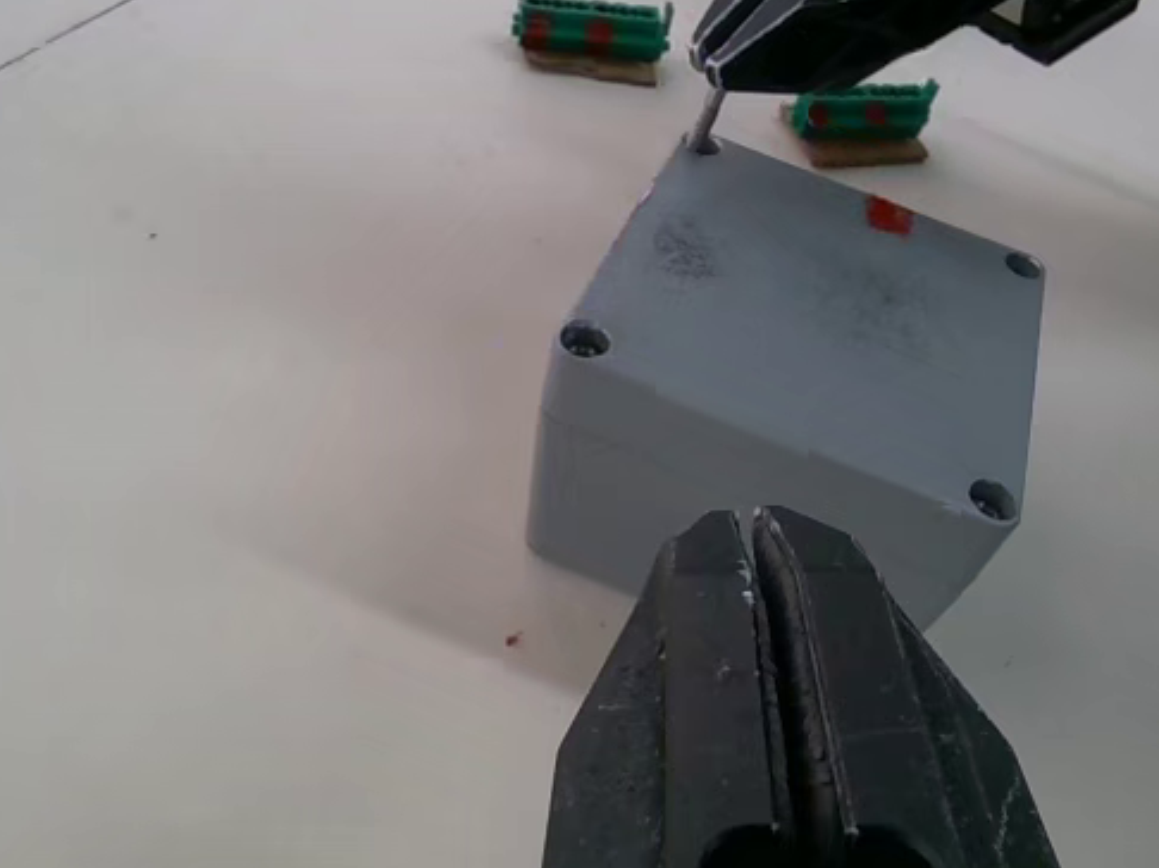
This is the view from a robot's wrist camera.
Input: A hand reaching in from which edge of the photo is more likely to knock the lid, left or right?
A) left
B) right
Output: B)
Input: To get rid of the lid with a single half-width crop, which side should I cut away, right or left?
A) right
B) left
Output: A)
